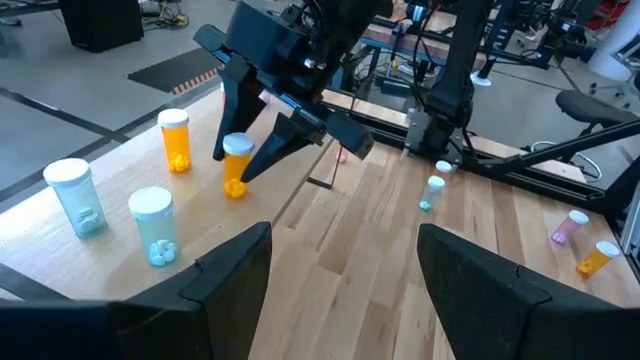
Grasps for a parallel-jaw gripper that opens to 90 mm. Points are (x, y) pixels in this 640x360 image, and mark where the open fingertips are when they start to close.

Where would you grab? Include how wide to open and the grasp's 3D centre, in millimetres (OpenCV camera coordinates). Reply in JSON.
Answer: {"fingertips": [[587, 249], [605, 272]], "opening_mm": 44, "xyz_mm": [429, 122, 501]}

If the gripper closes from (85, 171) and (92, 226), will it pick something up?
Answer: Yes

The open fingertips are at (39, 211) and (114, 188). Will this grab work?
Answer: Yes

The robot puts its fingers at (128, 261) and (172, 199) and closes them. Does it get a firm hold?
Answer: Yes

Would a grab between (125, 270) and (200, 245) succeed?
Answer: No

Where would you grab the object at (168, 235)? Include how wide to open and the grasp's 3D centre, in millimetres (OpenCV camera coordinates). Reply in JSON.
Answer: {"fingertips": [[120, 237], [191, 220]], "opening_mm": 48, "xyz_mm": [-122, 34, 239]}

